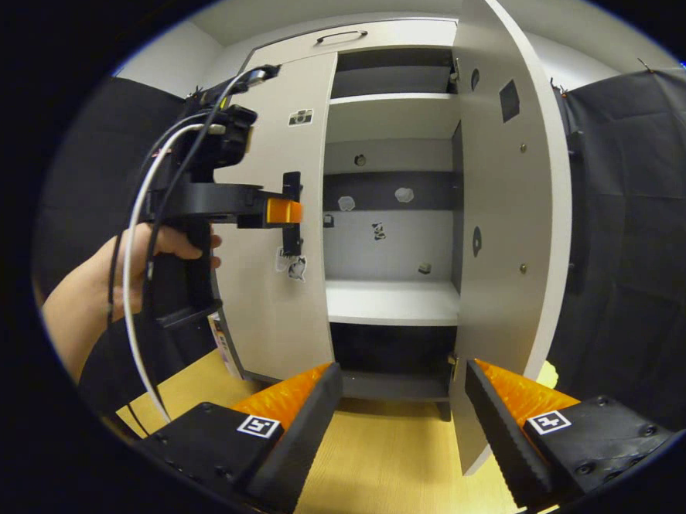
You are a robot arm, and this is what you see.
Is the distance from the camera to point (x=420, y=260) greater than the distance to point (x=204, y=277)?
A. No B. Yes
B. Yes
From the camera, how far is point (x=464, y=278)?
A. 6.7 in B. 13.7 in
B. 13.7 in
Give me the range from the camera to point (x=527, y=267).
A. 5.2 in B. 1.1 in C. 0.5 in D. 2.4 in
A. 5.2 in
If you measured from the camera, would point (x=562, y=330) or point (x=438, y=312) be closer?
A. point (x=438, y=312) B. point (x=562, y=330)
A. point (x=438, y=312)
